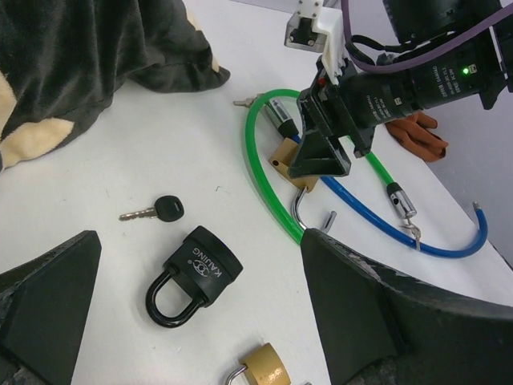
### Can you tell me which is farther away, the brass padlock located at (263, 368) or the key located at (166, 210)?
In terms of distance to the camera, between the brass padlock located at (263, 368) and the key located at (166, 210) the larger belongs to the key.

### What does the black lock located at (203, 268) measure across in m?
Side to side, the width of the black lock located at (203, 268) is about 0.050 m.

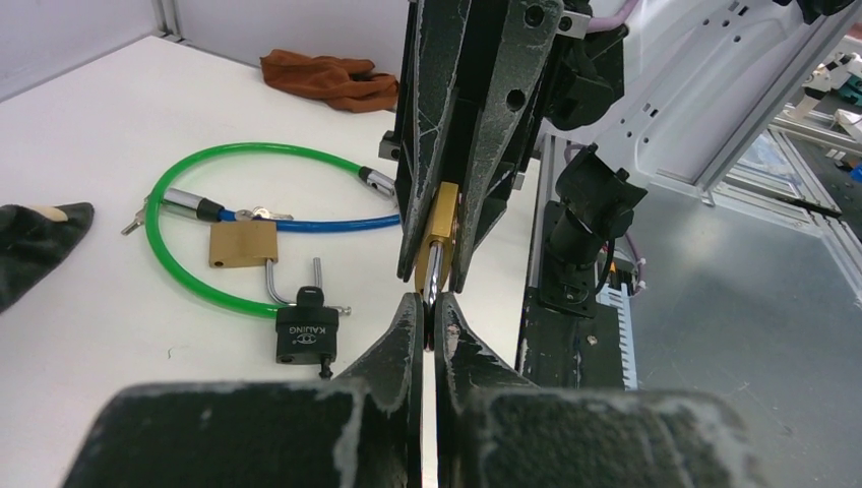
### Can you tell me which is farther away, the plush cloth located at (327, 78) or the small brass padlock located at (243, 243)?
In terms of distance to the camera, between the plush cloth located at (327, 78) and the small brass padlock located at (243, 243) the larger belongs to the plush cloth.

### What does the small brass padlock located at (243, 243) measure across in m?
Side to side, the width of the small brass padlock located at (243, 243) is about 0.066 m.

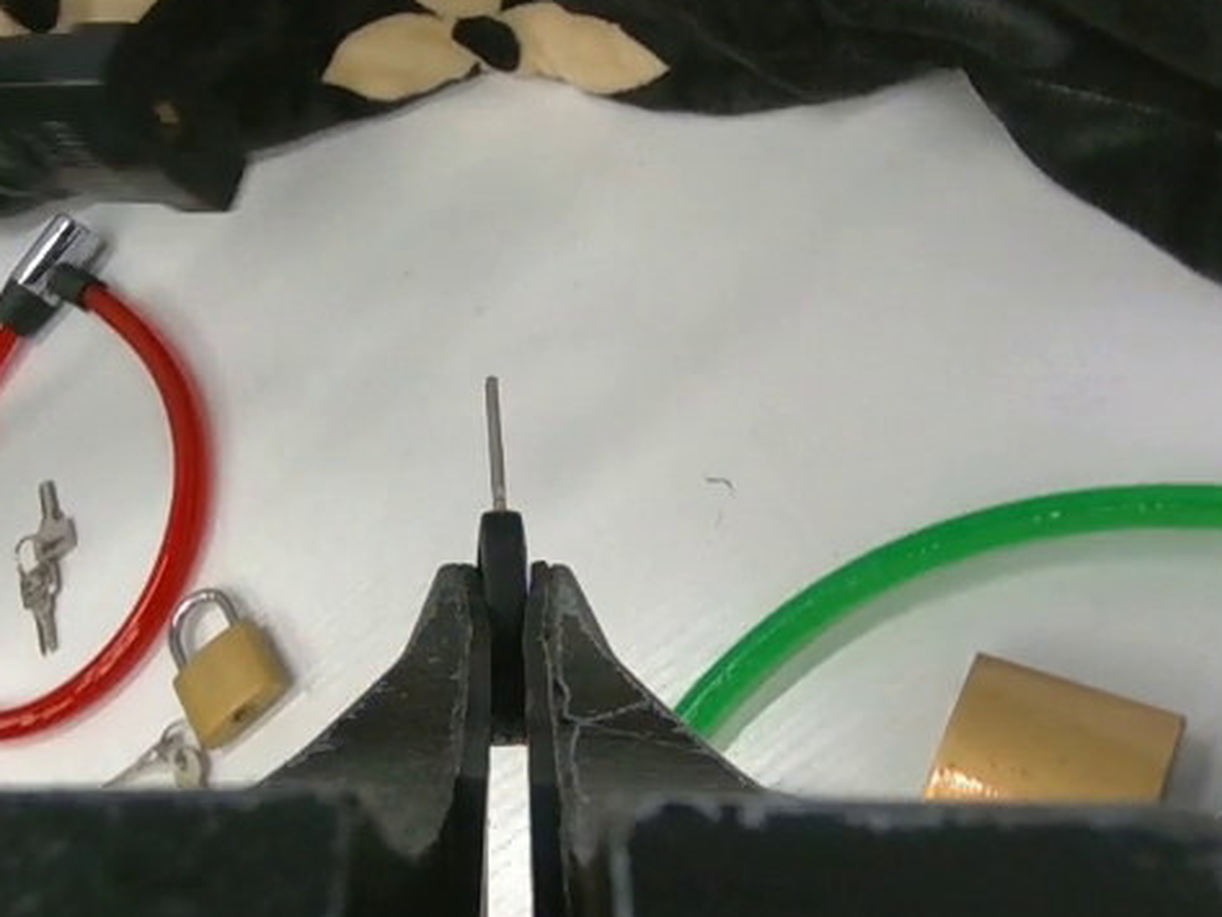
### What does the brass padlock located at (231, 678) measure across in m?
Side to side, the width of the brass padlock located at (231, 678) is about 0.037 m.

